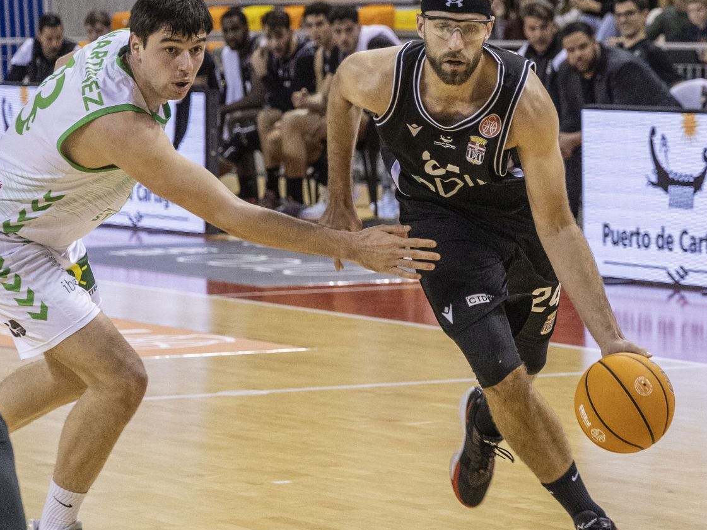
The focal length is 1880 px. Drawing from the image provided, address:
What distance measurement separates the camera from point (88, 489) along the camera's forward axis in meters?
5.58

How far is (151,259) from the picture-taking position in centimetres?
1374

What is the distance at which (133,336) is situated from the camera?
10.2 meters

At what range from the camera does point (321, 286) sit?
12470 mm

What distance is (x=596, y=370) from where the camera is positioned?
5.45m

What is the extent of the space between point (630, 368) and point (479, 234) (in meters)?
0.75

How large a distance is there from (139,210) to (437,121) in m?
10.3

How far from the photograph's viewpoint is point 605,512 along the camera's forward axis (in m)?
6.31

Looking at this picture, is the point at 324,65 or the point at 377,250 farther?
the point at 324,65

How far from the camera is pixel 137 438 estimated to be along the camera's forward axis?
766cm

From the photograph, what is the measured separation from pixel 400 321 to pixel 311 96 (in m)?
5.08

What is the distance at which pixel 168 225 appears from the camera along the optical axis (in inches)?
608

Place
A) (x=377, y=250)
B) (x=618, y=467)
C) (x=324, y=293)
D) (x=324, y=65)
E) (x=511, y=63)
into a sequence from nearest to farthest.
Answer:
(x=377, y=250) → (x=511, y=63) → (x=618, y=467) → (x=324, y=293) → (x=324, y=65)

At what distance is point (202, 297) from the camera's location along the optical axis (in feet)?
39.1

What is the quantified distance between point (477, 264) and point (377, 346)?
428cm

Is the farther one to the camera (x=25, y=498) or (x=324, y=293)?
(x=324, y=293)

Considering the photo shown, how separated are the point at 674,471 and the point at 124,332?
421 cm

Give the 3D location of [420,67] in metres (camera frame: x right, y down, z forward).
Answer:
(0.20, -0.60, 5.75)

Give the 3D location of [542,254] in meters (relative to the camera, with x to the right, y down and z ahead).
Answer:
(0.61, -0.03, 6.04)

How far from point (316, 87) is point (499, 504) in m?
9.65

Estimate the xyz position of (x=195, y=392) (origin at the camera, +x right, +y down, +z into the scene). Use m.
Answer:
(-0.73, 0.59, 8.67)

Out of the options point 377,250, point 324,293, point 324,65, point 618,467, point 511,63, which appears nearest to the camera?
point 377,250

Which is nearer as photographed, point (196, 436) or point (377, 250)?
point (377, 250)
